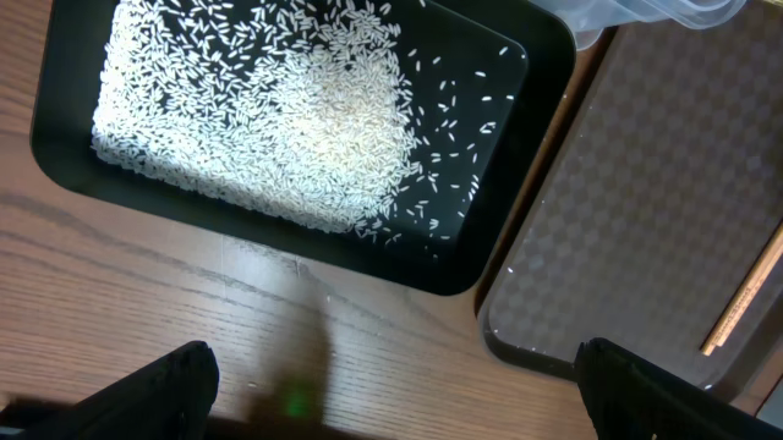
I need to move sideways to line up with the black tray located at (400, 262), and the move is 0.5 cm to the right.
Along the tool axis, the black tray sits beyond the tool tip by 18.3 cm.
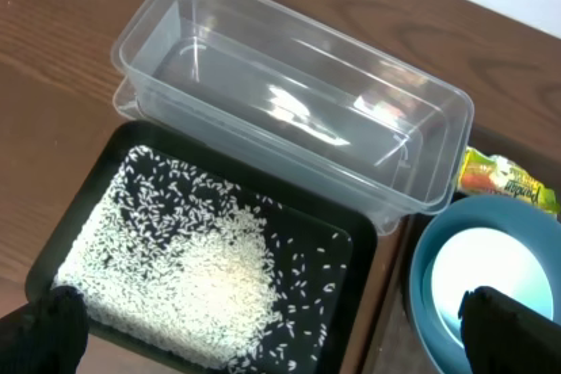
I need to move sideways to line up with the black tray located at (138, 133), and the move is 13.8 cm to the left.
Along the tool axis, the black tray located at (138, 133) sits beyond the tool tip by 34.5 cm.
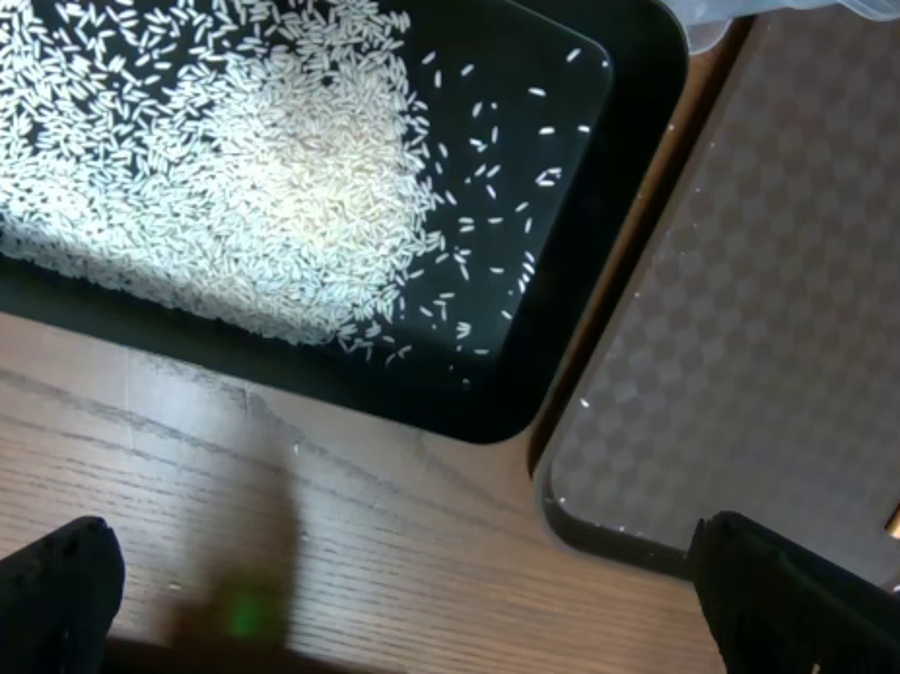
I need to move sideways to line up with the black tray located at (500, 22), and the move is 4.0 cm to the right.
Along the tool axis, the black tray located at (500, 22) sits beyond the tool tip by 21.7 cm.
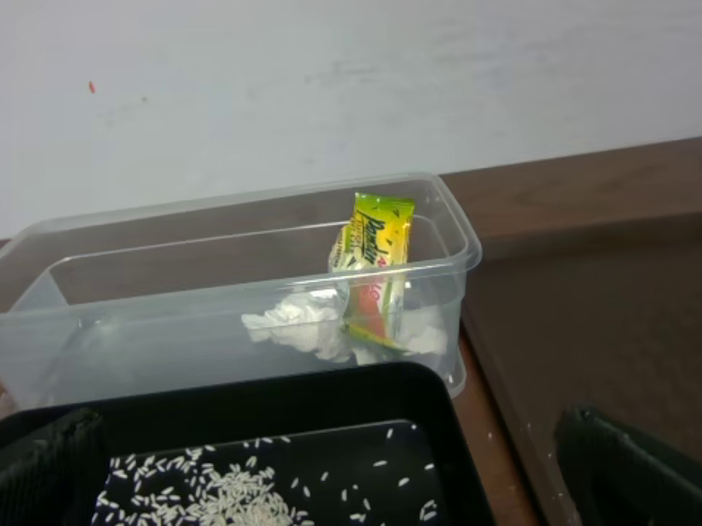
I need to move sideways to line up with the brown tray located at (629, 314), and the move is 22.3 cm to the right.
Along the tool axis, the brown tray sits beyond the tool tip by 22.7 cm.
